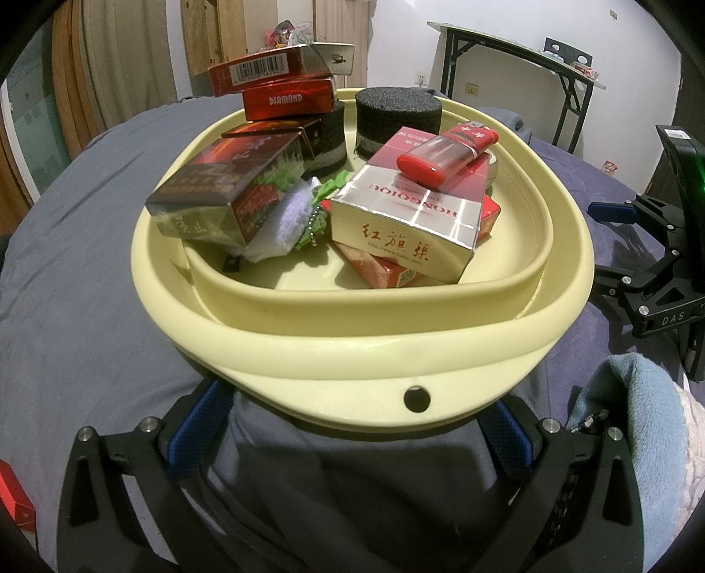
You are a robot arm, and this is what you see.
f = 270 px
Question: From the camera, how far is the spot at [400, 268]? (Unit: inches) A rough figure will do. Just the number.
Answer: 4

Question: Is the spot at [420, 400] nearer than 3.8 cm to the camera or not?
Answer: No

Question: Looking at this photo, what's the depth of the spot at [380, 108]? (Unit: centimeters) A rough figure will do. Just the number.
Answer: 13

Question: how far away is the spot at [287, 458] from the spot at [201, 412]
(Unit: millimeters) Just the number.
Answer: 32

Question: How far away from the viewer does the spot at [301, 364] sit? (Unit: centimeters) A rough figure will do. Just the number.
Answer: 6

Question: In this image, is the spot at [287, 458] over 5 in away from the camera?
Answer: No

